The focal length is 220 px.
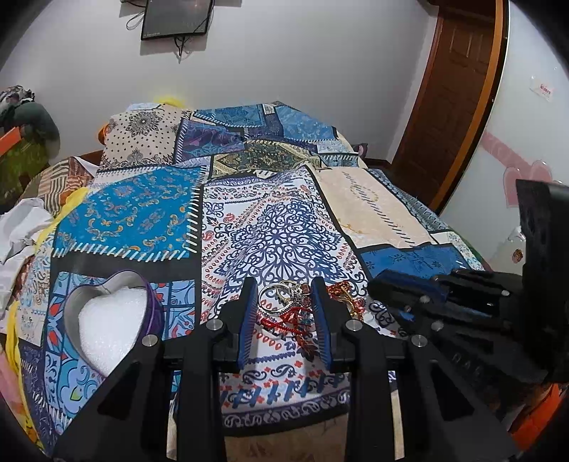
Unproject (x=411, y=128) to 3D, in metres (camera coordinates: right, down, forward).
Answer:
(1.222, -0.974, 1.706)

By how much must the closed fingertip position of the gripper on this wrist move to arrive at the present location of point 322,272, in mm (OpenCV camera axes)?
(33, 3, 55)

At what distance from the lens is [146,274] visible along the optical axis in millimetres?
196

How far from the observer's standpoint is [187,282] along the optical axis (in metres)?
0.200

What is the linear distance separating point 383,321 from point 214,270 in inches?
6.55

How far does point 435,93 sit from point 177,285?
7.298ft

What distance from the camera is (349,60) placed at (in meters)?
1.238

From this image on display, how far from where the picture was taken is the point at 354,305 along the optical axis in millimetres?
166

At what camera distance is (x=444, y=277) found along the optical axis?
141 mm

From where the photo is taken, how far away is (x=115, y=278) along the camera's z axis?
149 mm

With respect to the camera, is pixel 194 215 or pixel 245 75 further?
pixel 245 75

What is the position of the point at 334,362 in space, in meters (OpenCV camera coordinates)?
(0.017, 0.047, 0.065)

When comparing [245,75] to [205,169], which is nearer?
[205,169]

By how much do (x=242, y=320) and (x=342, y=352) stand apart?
0.042 m

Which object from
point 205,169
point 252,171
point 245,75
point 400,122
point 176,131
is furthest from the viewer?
point 400,122

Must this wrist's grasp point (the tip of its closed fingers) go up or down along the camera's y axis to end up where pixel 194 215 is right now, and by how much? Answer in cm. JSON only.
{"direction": "up", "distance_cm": 5.2}

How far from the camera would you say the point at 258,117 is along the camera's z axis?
0.723 meters

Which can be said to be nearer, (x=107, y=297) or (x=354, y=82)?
(x=107, y=297)

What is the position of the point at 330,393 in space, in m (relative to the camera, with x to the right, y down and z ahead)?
(0.027, 0.099, 0.102)

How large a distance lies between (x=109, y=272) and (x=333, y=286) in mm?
232

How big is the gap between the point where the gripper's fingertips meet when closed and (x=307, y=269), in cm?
6.0

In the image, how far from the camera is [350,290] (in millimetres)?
176

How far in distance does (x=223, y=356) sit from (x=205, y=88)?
148.6 centimetres

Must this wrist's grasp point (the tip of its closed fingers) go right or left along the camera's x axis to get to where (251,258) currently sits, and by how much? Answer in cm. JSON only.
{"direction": "left", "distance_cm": 3.0}

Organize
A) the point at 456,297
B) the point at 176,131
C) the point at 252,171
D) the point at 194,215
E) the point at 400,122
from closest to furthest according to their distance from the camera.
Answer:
the point at 456,297 → the point at 194,215 → the point at 252,171 → the point at 176,131 → the point at 400,122

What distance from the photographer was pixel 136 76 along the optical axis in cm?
84.2

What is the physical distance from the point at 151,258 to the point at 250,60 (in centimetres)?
140.5
